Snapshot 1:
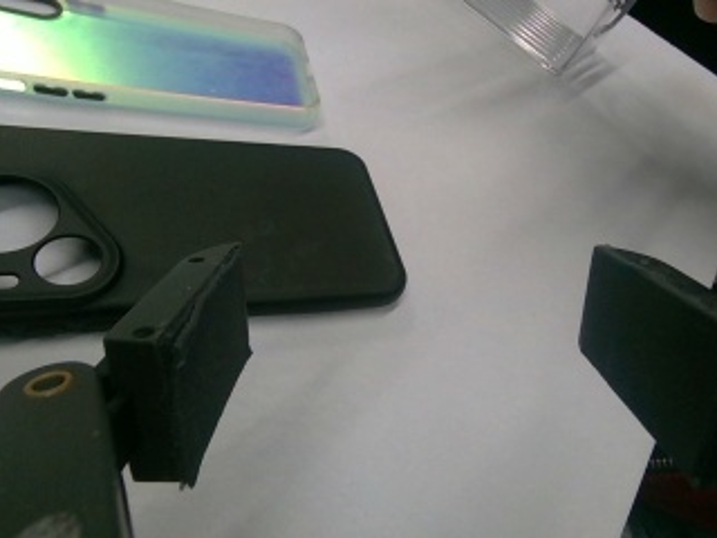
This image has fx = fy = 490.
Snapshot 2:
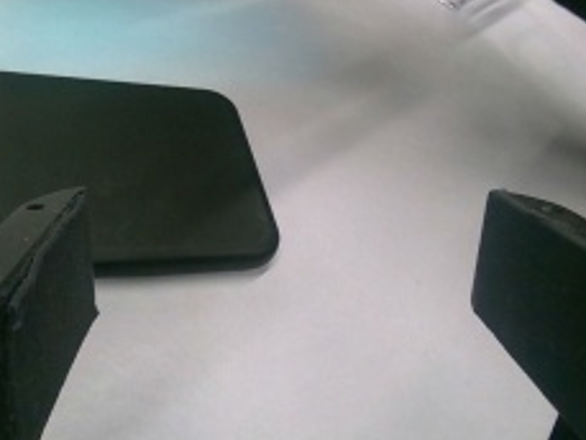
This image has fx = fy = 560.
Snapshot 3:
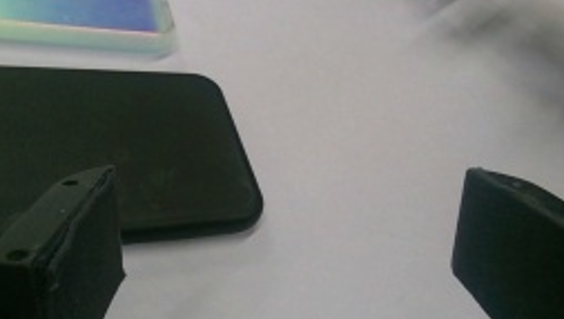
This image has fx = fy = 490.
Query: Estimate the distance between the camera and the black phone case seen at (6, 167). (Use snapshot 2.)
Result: ~6.3 inches
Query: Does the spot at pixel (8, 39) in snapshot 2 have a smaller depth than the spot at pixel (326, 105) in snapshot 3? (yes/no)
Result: Yes
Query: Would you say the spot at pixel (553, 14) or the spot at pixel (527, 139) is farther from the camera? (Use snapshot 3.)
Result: The spot at pixel (553, 14)
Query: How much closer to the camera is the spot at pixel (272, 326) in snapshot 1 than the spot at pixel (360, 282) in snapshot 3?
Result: 1.0 inches
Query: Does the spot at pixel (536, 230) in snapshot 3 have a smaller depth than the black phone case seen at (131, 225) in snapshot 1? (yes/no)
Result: Yes
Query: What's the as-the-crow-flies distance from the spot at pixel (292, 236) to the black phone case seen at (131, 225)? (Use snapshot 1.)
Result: ~2.1 inches
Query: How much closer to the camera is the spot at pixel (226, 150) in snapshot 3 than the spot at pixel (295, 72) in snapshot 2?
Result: 2.8 inches
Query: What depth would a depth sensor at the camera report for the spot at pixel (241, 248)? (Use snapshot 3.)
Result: ~7.1 inches
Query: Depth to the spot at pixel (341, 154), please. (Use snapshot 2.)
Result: ~9.8 inches
